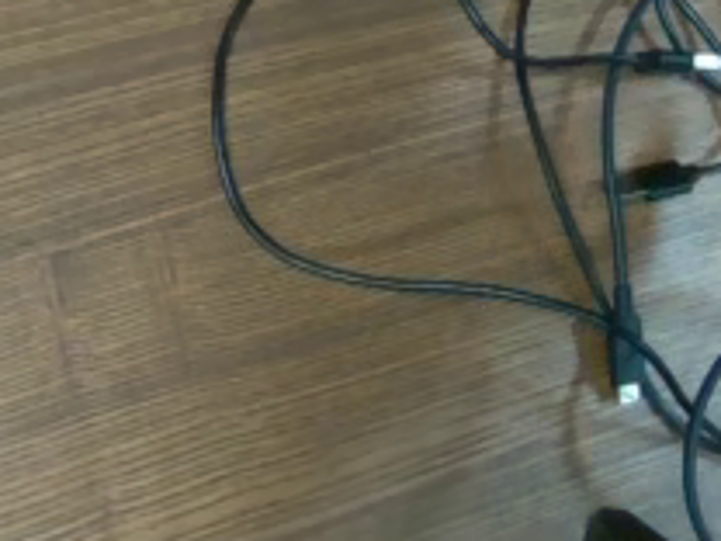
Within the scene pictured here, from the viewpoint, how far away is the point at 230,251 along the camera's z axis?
14.27 inches

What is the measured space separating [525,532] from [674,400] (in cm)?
7.4

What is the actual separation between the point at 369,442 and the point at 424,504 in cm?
2.7

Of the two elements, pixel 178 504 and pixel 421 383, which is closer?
pixel 178 504

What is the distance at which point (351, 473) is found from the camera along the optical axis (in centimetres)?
36.9

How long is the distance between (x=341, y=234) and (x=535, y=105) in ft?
0.291

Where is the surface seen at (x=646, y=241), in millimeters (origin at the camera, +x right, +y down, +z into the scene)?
(102, -12, 415)

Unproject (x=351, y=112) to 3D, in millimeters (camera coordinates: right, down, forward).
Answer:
(-4, -54, 382)

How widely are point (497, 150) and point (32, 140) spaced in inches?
6.30

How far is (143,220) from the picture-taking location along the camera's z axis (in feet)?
1.159

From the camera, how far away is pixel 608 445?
0.401 metres

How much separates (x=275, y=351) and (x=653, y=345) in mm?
138

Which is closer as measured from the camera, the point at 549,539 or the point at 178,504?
the point at 178,504

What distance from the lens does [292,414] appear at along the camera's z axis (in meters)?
0.364

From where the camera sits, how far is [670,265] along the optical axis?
0.418 metres

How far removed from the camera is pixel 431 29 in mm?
396

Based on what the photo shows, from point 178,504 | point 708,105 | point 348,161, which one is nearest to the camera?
point 178,504

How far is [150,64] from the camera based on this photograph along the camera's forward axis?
14.14 inches

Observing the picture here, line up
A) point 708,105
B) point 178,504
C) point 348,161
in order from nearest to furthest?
point 178,504 < point 348,161 < point 708,105

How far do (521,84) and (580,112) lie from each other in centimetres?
2.5

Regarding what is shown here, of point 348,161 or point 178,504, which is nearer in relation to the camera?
point 178,504

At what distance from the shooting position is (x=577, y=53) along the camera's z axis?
1.360ft

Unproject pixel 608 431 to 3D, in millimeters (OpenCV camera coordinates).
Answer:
(84, 54, 402)
